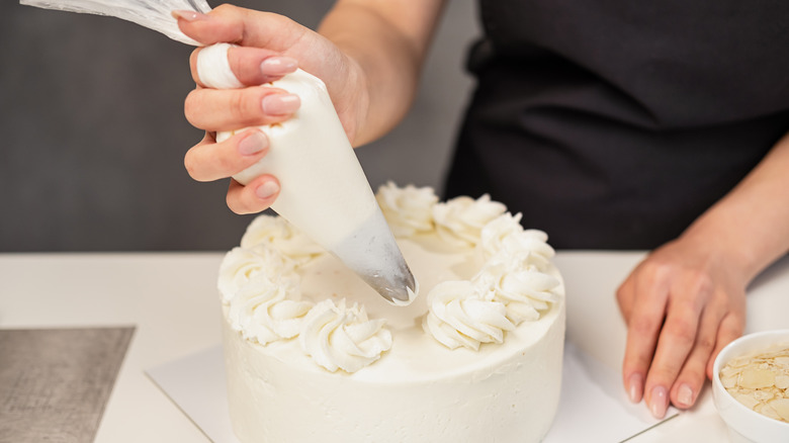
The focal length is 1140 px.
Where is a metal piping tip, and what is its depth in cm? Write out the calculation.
Position in the image: (396, 286)
Edge pixels: (362, 278), (418, 290)
Size in the image = √((418 - 362)² + (290 - 278)²) = 57 px
True size ≈ 2.8 cm
Depth = focal length × true size / size in the image = 1140 × 2.8 / 57 = 56.0 cm
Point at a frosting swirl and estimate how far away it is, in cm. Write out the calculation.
Position in the image: (343, 337)
Edge pixels: (302, 328), (390, 346)
Size in the image = √((390 - 302)² + (346 - 328)²) = 90 px
True size ≈ 4.3 cm
Depth = focal length × true size / size in the image = 1140 × 4.3 / 90 = 54.5 cm
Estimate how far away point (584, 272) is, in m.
0.741
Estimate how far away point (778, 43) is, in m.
0.693
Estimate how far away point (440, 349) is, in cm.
55.9
